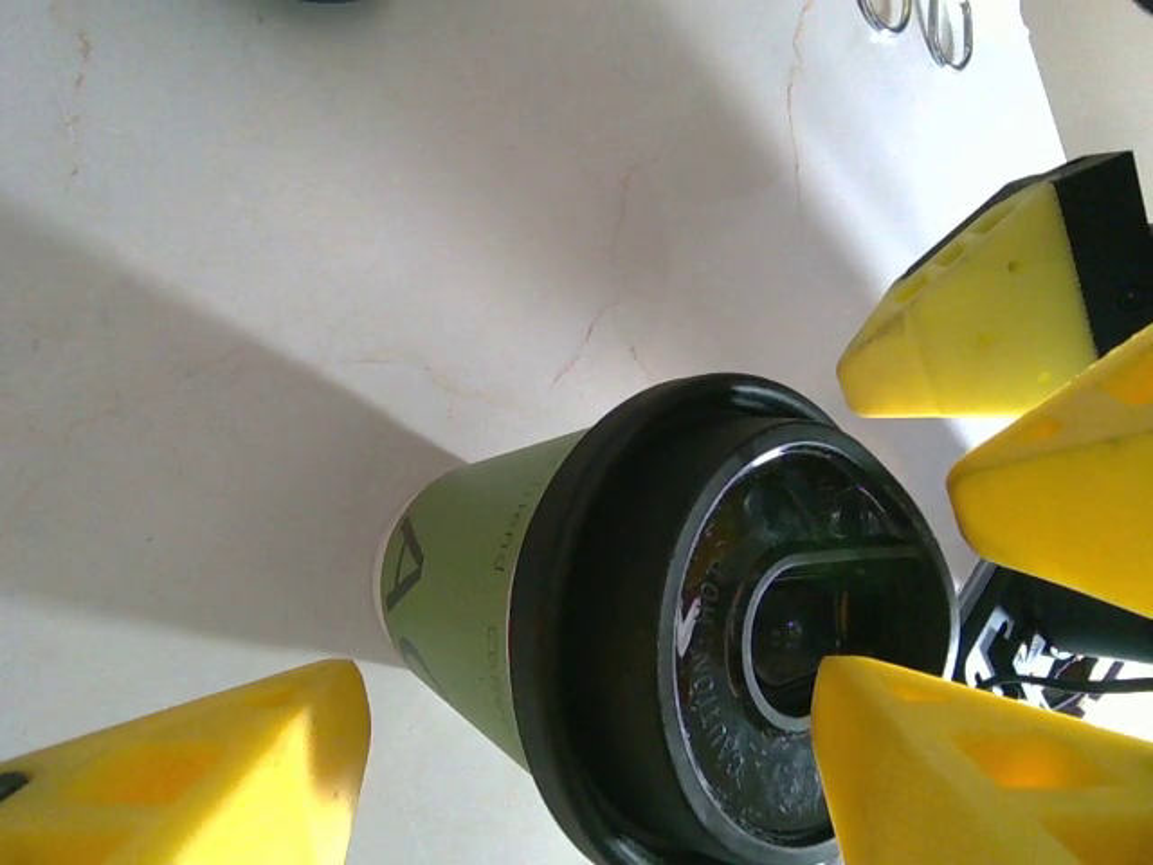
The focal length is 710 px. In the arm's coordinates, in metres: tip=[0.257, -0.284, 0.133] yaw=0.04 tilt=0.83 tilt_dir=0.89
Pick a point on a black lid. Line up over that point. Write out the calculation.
Black lid: pixel (717, 541)
Going straight down, the gripper lands at: (553, 684)
Offset right in the image ≈ 0.021 m
Offset up in the image ≈ 0.019 m
Image right, in the arm's axes = (cos(yaw), sin(yaw)) = (cos(0.04), sin(0.04)) = (0.999, 0.040)
Image up, in the arm's axes = (-sin(yaw), cos(yaw)) = (-0.040, 0.999)
Move = offset right × image right + offset up × image up = 0.021 × (0.999, 0.040) + 0.019 × (-0.040, 0.999) = (0.020, 0.020) m
New position = tip + move = (0.257, -0.284) + (0.020, 0.020) = (0.277, -0.264) m
Distance to move = √(0.020² + 0.020²) = 0.028 m
Lined up before the move (within 0.02 m)? 0.028 ≥ 0.02, so no
